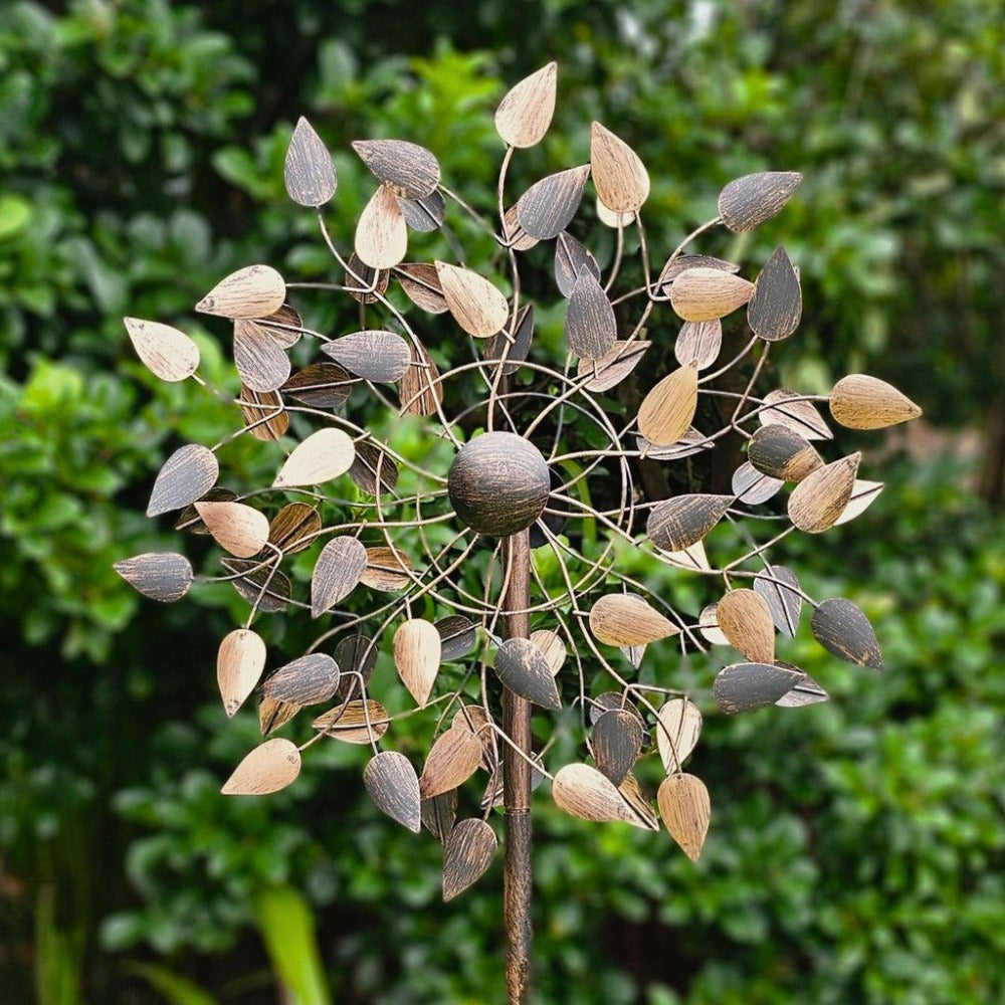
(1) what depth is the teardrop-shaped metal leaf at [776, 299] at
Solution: Approximately 120.2 cm.
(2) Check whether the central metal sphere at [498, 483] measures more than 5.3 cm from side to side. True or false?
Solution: True.
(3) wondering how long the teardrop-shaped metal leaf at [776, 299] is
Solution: Approximately 7.1 cm.
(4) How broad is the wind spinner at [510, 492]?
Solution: Approximately 53.0 cm.
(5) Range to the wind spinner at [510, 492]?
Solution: Approximately 113.5 cm.
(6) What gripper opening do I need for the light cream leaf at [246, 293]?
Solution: Approximately 3.7 cm.
